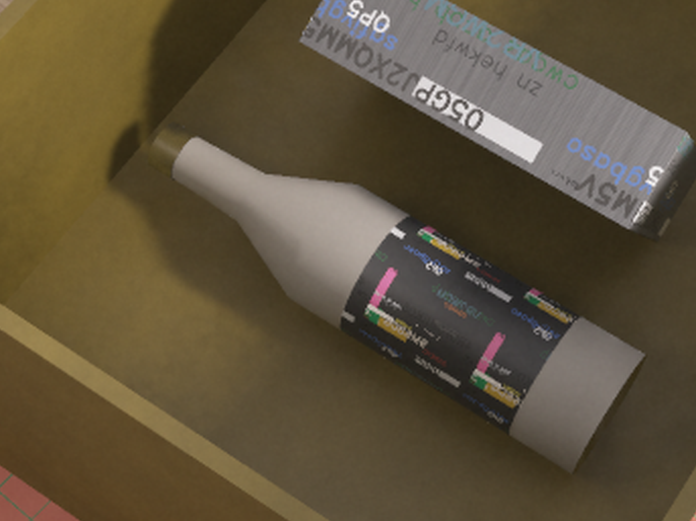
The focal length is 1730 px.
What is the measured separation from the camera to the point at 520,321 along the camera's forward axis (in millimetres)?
928

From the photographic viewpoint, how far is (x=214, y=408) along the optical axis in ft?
3.211

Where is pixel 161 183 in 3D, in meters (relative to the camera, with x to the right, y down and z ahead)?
(-0.113, -0.047, 1.047)

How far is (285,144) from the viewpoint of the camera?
1.063 metres

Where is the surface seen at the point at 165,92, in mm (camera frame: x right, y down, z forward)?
(-111, -102, 1047)

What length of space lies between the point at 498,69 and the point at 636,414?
22.6cm

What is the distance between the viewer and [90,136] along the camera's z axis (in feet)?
3.230

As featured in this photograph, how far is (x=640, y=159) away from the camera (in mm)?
873

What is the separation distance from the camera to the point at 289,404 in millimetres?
982

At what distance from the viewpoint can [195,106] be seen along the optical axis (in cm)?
107.4

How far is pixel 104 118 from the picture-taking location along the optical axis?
98.8 cm

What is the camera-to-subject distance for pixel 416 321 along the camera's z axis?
93.6 centimetres

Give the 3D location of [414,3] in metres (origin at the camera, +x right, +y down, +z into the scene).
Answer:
(0.035, -0.134, 0.904)
